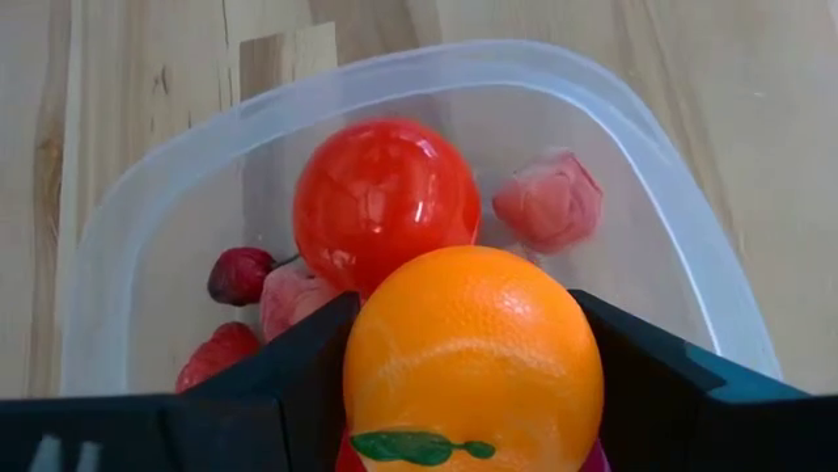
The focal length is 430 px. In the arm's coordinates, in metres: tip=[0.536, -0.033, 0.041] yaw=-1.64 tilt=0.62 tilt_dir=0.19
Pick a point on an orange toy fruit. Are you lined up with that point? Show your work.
Orange toy fruit: pixel (473, 354)
Where the gripper would land, going straight down: (468, 311)
Offset right in the image ~ 0.005 m
Offset up in the image ~ -0.009 m
Image right, in the arm's axes = (cos(yaw), sin(yaw)) = (cos(-1.64), sin(-1.64)) = (-0.069, -0.998)
Image up, in the arm's axes = (-sin(yaw), cos(yaw)) = (0.998, -0.069)
Move = offset right * image right + offset up * image up = 0.005 * (-0.069, -0.998) + (-0.009) * (0.998, -0.069) = (-0.009, -0.004) m
New position = tip + move = (0.536, -0.033) + (-0.009, -0.004) = (0.527, -0.037) m
Length of the move = sqrt((-0.009)**2 + (-0.004)**2) = 0.010 m
Lined up (within 0.02 m)? 0.010 < 0.02, so yes
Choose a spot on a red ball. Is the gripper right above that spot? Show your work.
Red ball: pixel (384, 197)
Where the gripper would land, going straight down: (468, 311)
Offset right in the image ~ -0.018 m
Offset up in the image ~ 0.027 m
Image right, in the arm's axes = (cos(yaw), sin(yaw)) = (cos(-1.64), sin(-1.64)) = (-0.069, -0.998)
Image up, in the arm's axes = (-sin(yaw), cos(yaw)) = (0.998, -0.069)
Move = offset right * image right + offset up * image up = -0.018 * (-0.069, -0.998) + 0.027 * (0.998, -0.069) = (0.028, 0.016) m
New position = tip + move = (0.536, -0.033) + (0.028, 0.016) = (0.564, -0.017) m
Length of the move = sqrt(0.028**2 + 0.016**2) = 0.032 m
Lined up (within 0.02 m)? 0.032 >= 0.02, so no
